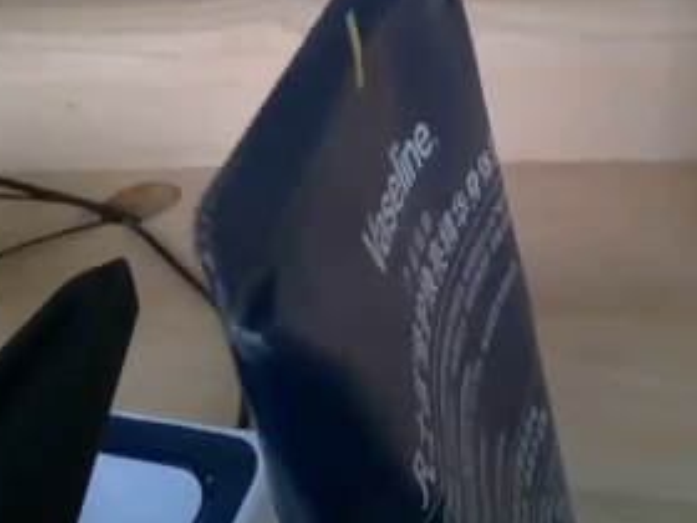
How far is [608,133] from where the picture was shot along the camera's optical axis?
41.4 cm

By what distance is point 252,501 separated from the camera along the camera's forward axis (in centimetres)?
20.0

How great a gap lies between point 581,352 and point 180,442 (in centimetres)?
16.5

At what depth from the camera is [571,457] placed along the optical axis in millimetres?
271

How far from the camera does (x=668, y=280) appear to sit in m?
0.34

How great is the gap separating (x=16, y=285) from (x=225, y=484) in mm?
272

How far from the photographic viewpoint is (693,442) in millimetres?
265

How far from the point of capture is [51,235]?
0.46 metres

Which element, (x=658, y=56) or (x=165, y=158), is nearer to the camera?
(x=658, y=56)

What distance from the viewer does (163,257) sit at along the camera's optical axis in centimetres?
42.6

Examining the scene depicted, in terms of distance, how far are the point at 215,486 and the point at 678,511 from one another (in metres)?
0.14

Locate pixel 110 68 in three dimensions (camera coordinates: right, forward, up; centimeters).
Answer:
(-13.3, 47.7, 10.8)

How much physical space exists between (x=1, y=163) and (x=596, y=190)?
1.222ft

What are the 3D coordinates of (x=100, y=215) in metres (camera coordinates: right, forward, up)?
(-0.139, 0.474, 0.025)

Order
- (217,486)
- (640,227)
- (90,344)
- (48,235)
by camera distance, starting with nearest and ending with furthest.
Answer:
(90,344) → (217,486) → (640,227) → (48,235)

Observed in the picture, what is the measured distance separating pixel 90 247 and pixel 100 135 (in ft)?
0.30

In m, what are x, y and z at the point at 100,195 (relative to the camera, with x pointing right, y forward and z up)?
(-0.145, 0.495, 0.038)

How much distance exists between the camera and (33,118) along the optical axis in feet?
1.69

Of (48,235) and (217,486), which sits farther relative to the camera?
(48,235)

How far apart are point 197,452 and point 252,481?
0.02 m

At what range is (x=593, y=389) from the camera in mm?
294

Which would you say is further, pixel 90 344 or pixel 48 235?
pixel 48 235

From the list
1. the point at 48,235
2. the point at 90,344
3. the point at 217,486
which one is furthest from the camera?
the point at 48,235
